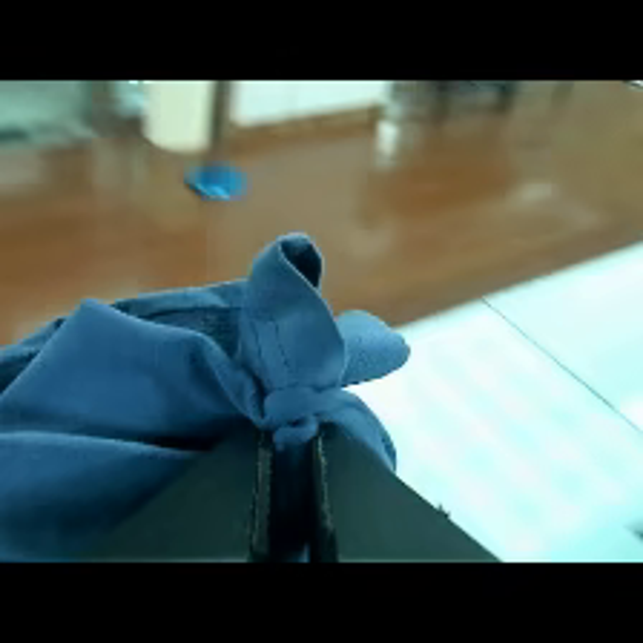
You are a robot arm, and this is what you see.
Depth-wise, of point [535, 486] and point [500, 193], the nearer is point [535, 486].
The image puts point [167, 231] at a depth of 1.1 metres.
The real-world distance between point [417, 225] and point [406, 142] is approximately 0.3 metres.
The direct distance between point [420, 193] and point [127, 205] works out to 0.5 metres.
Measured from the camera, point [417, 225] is 1.2 metres away.
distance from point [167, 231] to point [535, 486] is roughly 0.6 metres
